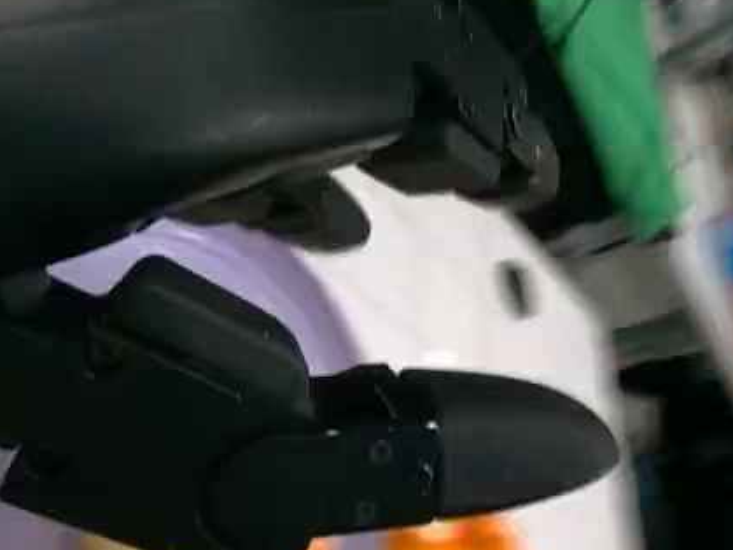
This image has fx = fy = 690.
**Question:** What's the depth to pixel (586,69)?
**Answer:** Roughly 73.9 cm

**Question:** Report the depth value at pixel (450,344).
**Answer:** Roughly 46.7 cm

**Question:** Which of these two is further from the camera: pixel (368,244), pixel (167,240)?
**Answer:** Pixel (368,244)

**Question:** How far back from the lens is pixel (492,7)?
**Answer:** Roughly 71.8 cm

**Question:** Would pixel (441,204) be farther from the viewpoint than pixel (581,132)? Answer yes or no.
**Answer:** No

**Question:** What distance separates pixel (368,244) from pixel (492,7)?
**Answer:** Roughly 40.0 cm

